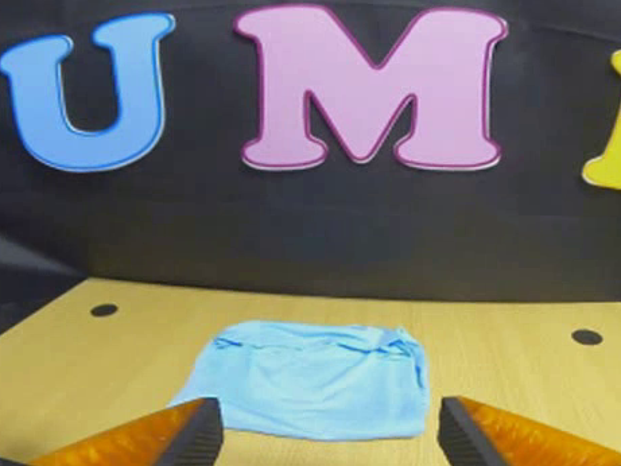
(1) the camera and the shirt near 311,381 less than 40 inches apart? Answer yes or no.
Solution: yes
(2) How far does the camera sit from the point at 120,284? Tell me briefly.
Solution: Depth: 32.4 inches.
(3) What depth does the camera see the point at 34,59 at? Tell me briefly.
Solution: 19.8 inches, roughly.
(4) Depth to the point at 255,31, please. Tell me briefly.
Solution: Looks like 18.9 inches.
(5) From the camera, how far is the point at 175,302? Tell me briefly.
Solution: It's 29.7 inches away.
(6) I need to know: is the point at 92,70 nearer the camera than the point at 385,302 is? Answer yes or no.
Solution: yes
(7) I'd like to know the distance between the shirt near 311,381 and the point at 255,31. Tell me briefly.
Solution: Best guess: 21.8 inches.
